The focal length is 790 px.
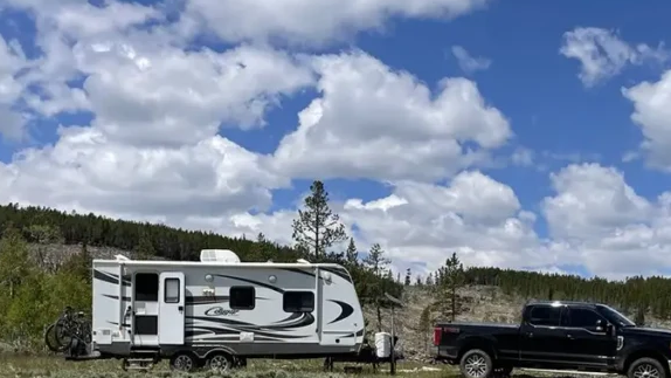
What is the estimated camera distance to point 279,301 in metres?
23.1

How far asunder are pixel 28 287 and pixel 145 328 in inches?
1037

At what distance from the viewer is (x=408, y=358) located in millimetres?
36523

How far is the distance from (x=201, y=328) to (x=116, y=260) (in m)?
3.08

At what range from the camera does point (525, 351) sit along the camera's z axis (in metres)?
21.5

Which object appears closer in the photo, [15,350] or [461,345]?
[461,345]

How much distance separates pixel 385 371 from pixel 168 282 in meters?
7.37

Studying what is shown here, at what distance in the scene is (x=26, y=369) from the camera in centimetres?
2408

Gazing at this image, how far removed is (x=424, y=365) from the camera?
29.7 metres

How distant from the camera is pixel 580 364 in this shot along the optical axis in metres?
20.9

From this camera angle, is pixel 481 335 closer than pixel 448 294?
Yes

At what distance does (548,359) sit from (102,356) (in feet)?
41.6

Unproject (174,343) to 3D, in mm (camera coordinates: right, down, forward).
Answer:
(-4567, 4424, 22710)

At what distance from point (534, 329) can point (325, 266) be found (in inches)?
249

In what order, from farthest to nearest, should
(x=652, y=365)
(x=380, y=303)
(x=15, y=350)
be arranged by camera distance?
(x=380, y=303) > (x=15, y=350) > (x=652, y=365)

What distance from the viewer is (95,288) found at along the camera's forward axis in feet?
74.7

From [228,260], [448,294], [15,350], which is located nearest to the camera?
[228,260]

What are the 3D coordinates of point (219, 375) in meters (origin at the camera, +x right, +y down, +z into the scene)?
(-2.82, 4.54, 19.27)

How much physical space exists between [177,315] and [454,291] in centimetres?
5219

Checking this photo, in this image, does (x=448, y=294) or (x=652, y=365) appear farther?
(x=448, y=294)

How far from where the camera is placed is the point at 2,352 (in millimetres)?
36690

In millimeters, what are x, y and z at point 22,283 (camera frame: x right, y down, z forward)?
(-19357, 5953, 50319)

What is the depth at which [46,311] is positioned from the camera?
149 ft
